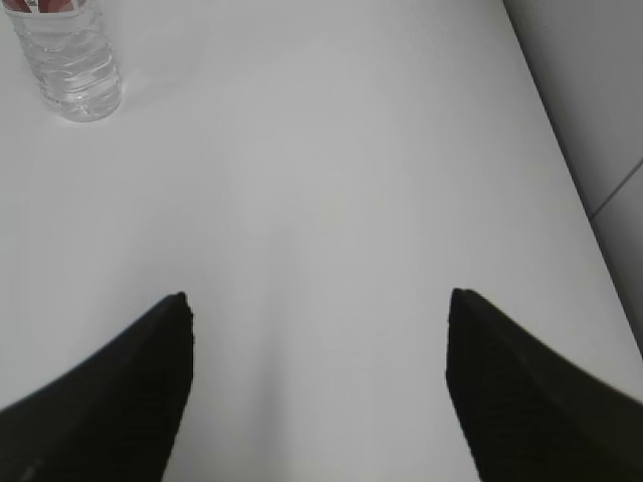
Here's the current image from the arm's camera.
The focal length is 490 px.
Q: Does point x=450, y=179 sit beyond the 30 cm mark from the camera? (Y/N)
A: Y
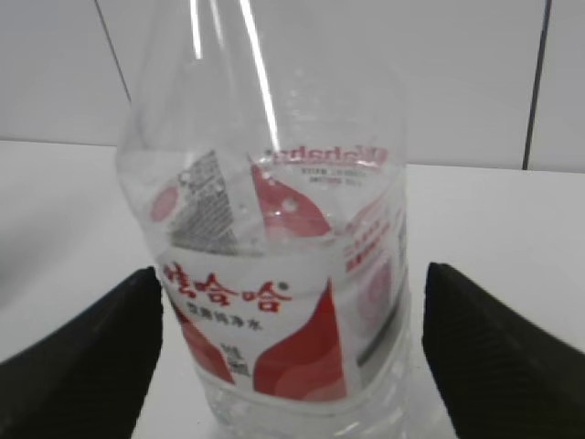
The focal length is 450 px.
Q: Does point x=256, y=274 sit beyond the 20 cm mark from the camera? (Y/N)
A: N
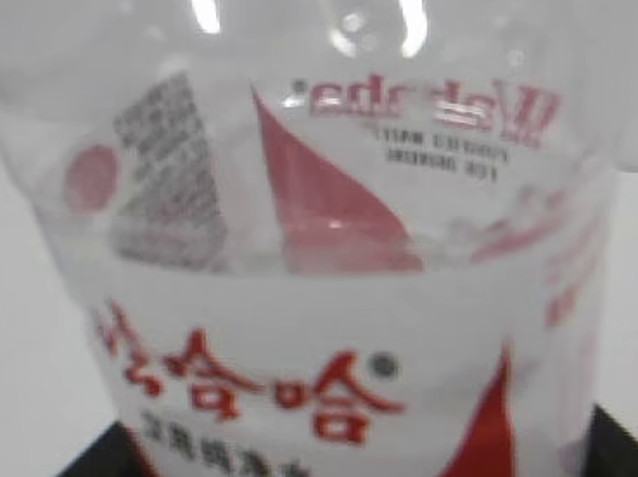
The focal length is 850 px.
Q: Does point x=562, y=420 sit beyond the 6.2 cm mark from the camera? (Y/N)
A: Y
